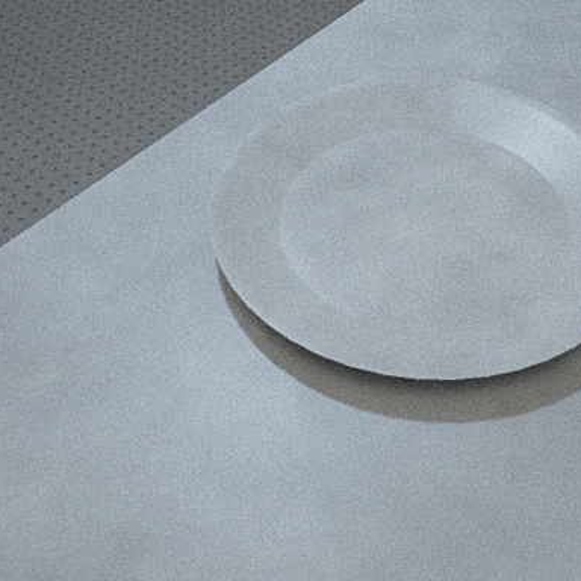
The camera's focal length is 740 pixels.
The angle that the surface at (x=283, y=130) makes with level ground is 24°.
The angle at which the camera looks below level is 49°.
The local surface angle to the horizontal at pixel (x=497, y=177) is 0°.
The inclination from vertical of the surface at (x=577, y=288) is 67°.
